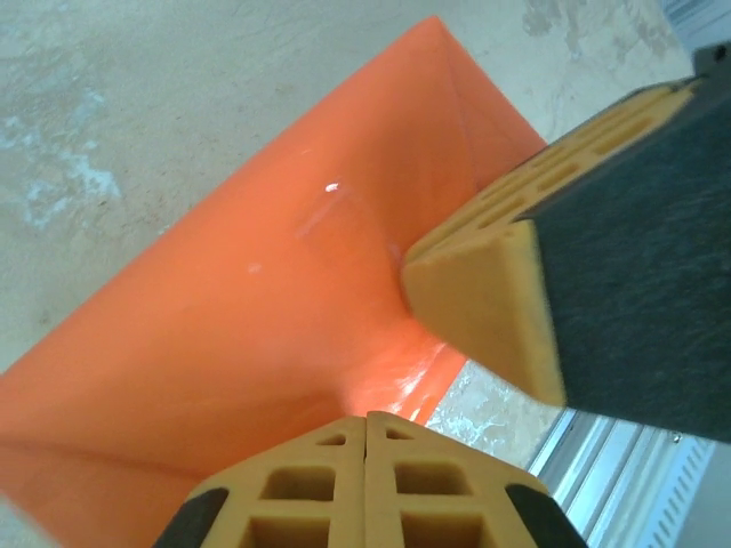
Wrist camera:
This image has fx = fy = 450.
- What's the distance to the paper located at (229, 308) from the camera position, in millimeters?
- I'd estimate 86 mm.
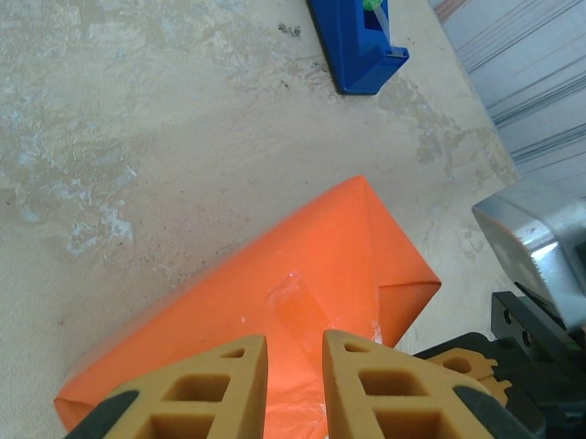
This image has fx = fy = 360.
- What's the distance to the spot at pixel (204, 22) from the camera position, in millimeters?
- I'd estimate 335 mm.
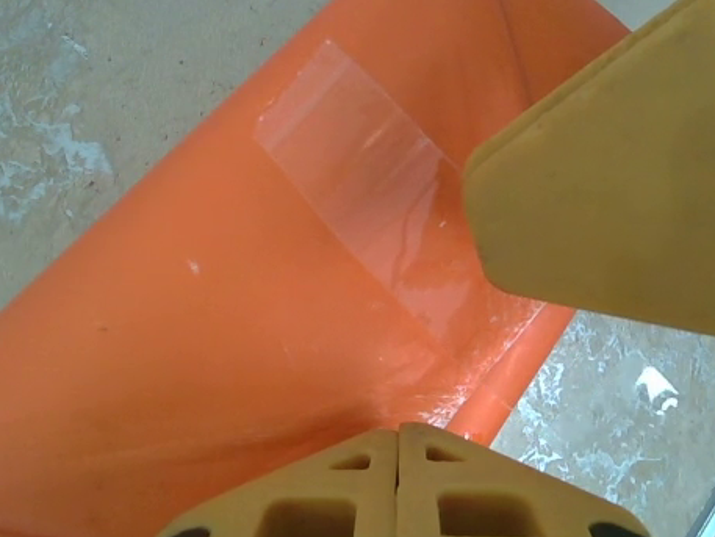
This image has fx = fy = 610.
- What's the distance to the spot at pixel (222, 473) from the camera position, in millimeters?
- I'd estimate 85 mm.
